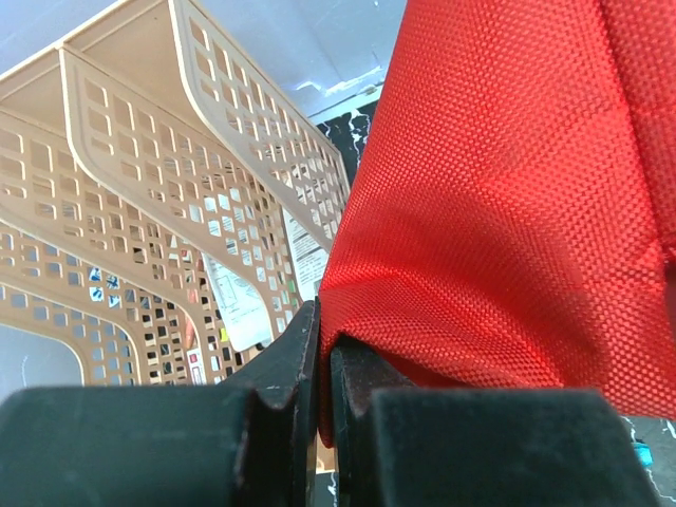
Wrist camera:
Prompt: In terms of distance from the camera, does the spot at pixel column 351, row 117 exceed the spot at pixel column 162, row 128? True or false?
Response: true

Prompt: How much distance separates the camera from the spot at pixel column 386, row 129, in cm?
Response: 13.3 cm

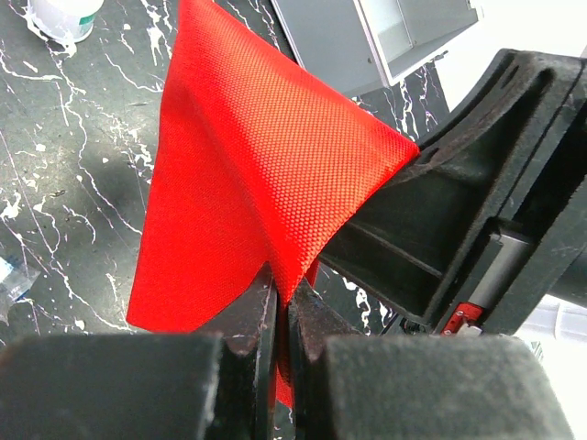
Prompt: In terms of distance from the camera, does the spot at pixel column 519, row 284 exceed the spot at pixel column 171, row 181? True or false?
Response: false

Prompt: How much distance separates the camera from the spot at pixel column 81, row 83, in cm?
Response: 30.9 cm

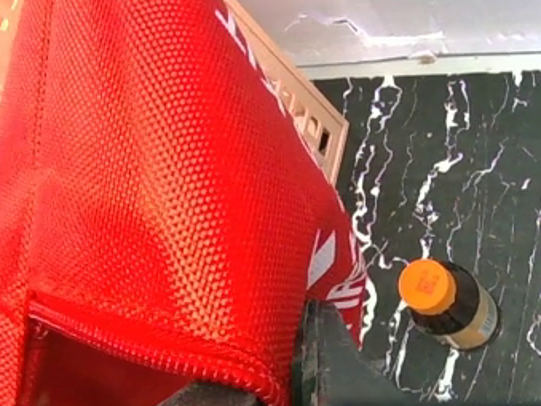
Prompt: In terms of distance from the camera, does the spot at pixel column 340, row 74 exceed the spot at pixel column 318, row 334? True or false?
Response: true

Prompt: How much distance separates the camera from the spot at pixel column 351, row 11, in cm?
Response: 51.1 cm

